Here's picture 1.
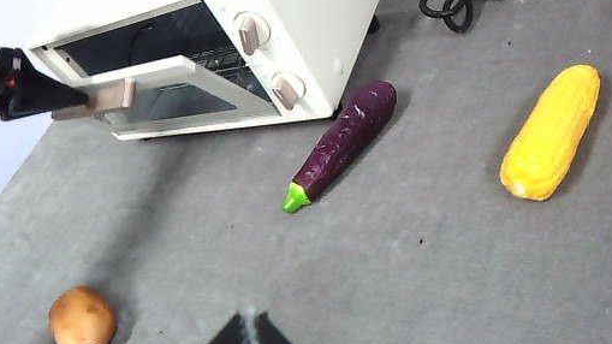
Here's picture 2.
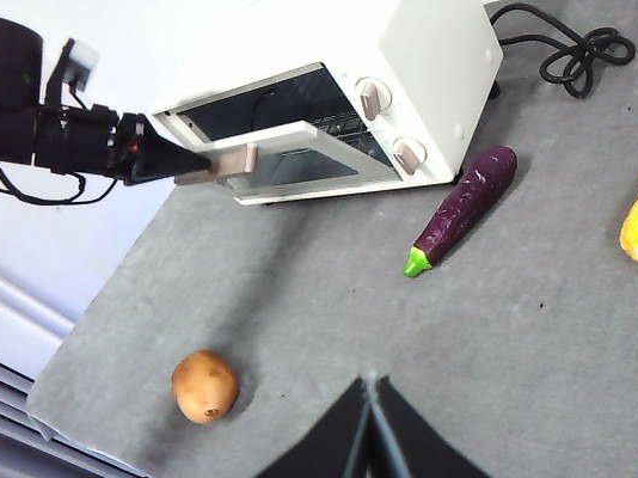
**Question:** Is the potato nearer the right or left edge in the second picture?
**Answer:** Left

